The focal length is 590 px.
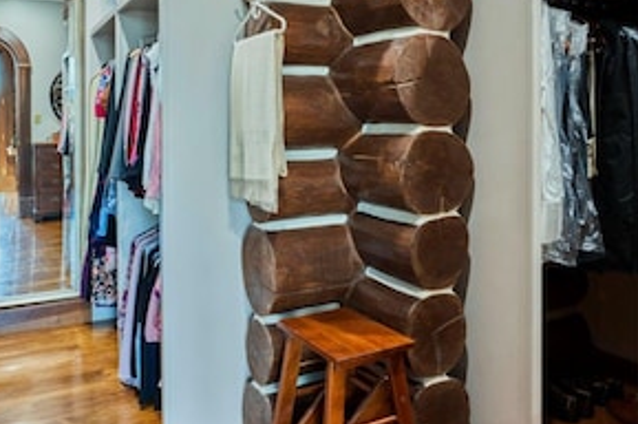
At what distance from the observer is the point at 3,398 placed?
283cm

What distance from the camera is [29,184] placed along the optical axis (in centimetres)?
450

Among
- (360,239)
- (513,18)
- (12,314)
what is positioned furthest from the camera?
(12,314)

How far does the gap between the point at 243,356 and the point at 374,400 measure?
0.68 meters

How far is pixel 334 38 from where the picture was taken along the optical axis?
2.01 m

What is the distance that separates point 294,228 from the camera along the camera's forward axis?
2058mm

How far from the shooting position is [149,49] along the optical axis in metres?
2.50

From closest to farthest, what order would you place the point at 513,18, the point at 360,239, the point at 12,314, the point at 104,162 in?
the point at 513,18 < the point at 360,239 < the point at 104,162 < the point at 12,314

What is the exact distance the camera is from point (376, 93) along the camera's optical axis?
186 centimetres

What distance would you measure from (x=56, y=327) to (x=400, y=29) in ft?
9.59

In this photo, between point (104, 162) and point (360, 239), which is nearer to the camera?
point (360, 239)

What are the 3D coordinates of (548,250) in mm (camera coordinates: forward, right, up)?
(2062, 810, -125)

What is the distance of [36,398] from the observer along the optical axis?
2.82m

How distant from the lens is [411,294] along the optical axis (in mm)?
1900

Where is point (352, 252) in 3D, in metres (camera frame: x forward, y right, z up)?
(2.12, 0.12, -0.13)

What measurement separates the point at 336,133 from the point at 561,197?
0.78m

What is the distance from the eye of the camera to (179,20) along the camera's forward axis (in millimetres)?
2122

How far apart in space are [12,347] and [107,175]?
3.70ft

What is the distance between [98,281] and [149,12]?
5.66 feet

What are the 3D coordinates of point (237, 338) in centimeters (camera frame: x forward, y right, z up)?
(236, -30, -46)

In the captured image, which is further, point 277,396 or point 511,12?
point 277,396

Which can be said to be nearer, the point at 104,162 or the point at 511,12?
the point at 511,12

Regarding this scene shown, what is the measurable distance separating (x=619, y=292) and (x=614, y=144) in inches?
37.4
